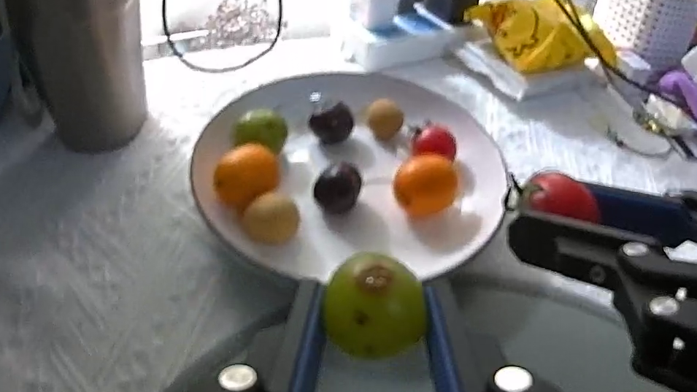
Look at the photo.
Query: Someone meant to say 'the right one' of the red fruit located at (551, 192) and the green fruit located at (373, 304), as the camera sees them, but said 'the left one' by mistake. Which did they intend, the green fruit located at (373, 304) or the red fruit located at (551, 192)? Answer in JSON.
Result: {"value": "the red fruit"}
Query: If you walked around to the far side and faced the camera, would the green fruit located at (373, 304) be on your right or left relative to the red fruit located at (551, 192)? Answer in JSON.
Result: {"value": "right"}
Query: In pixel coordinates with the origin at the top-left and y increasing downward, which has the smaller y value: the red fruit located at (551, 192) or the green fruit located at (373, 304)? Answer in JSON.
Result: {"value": "the red fruit"}
